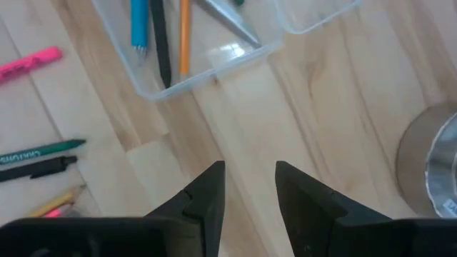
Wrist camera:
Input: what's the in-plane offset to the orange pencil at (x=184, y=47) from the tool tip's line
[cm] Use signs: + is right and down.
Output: (-5.1, -5.3)
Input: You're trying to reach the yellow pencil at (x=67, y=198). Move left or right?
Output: left
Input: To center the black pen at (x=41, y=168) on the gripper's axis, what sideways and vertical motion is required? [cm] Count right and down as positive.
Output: (-17.4, 4.5)
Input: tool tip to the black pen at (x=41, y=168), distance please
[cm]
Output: 19.6
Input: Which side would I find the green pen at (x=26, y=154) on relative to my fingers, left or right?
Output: left
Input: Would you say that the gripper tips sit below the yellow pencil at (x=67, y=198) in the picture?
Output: no
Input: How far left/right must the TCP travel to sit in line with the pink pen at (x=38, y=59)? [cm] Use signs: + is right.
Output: -17.3
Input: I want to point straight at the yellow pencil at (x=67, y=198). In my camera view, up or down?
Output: down
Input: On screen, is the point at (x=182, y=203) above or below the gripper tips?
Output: below
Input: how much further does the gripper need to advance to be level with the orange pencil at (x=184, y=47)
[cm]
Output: 12.5
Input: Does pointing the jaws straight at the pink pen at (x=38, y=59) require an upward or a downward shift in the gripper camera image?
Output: up
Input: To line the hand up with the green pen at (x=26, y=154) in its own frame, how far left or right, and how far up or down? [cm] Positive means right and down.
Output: (-18.6, 3.3)
